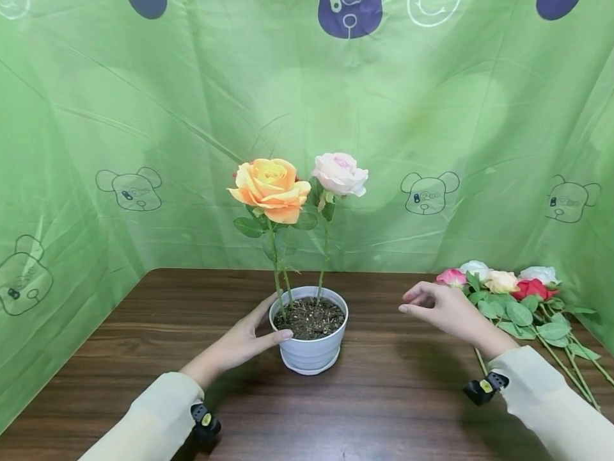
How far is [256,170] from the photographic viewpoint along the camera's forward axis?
0.34m

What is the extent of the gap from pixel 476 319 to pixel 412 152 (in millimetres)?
340

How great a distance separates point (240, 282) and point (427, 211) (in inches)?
19.04

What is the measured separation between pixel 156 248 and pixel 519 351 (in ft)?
2.51

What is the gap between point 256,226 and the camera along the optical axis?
424mm

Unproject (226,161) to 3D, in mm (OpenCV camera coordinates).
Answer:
(-161, -153, 609)

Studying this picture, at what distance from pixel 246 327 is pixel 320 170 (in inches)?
11.19

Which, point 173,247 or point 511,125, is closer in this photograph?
point 511,125

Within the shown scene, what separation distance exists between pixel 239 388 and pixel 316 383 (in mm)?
126

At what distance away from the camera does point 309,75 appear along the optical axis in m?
0.50

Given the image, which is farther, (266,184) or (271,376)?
(271,376)

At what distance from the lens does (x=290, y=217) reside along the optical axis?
35.0 centimetres

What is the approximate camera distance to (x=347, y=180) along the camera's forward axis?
0.39 metres

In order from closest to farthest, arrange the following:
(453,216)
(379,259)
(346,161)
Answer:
(346,161) < (453,216) < (379,259)

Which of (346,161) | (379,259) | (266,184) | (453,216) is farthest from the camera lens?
(379,259)

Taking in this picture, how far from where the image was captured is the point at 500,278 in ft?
2.16

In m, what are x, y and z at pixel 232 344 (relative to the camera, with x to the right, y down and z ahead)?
(-0.107, 0.183, 0.439)

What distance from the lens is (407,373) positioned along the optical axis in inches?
19.88

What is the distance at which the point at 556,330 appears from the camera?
54.7cm

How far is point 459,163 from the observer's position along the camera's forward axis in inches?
22.71

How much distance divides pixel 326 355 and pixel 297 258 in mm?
332

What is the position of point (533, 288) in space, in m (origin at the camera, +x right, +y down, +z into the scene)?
(0.496, 0.141, 0.621)

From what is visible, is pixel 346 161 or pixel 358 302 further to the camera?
pixel 358 302
